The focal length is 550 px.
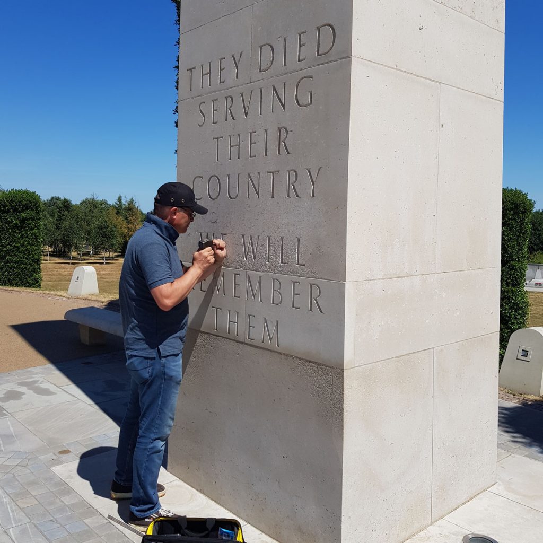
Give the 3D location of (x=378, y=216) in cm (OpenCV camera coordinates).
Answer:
(60, -31, 304)

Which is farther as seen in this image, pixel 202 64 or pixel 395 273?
pixel 202 64

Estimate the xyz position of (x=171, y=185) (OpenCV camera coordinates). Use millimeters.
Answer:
(-627, -537, 3428)

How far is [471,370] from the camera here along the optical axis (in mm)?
3762

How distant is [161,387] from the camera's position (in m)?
3.41

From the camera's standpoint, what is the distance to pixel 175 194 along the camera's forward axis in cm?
343

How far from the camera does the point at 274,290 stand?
3.32 m

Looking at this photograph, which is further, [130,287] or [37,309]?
[37,309]

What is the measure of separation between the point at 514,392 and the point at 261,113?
17.4 feet

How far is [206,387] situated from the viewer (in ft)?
12.7

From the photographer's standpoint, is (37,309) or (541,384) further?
(37,309)

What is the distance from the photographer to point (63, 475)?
165 inches

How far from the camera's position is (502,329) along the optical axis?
8.89m

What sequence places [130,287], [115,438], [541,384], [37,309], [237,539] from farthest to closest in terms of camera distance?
[37,309] → [541,384] → [115,438] → [130,287] → [237,539]

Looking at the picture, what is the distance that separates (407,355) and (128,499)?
7.11 feet

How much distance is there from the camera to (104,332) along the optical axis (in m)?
9.59

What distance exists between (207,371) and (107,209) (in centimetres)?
5413

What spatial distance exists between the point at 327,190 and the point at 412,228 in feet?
2.06

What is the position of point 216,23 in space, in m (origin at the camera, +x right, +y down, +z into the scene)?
(-0.38, -1.71, 3.75)

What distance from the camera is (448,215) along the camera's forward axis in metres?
3.50

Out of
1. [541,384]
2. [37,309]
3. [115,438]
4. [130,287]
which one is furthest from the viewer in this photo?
[37,309]

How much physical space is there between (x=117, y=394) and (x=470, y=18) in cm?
526

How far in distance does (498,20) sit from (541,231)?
227ft
